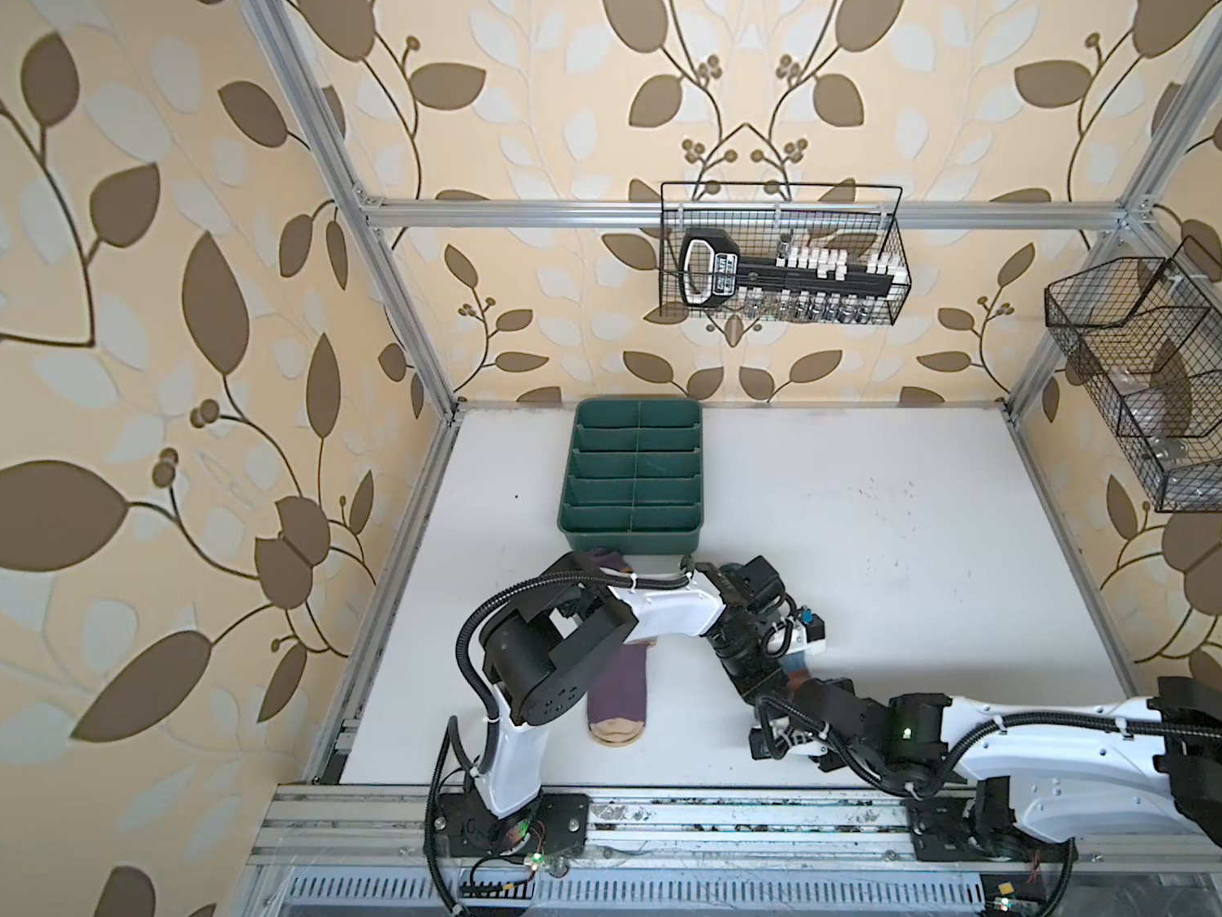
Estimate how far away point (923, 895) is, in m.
0.71
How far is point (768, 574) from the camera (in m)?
0.77
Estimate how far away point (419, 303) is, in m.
1.08
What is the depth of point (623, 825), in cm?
76.4
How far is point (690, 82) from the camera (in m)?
0.81
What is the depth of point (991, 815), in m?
0.65
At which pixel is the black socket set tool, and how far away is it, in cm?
(713, 272), 85.2 cm
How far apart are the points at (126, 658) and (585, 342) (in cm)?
78.3
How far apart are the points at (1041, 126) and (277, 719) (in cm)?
131.4
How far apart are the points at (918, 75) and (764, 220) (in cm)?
27.0
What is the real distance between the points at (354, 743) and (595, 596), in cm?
54.1
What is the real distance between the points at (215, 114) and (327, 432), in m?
0.41
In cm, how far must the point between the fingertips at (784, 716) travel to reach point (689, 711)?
13.2
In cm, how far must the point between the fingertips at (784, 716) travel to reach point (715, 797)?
13.9
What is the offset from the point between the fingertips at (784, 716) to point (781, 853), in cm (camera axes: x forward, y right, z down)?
-9.1, -1.7, 13.2
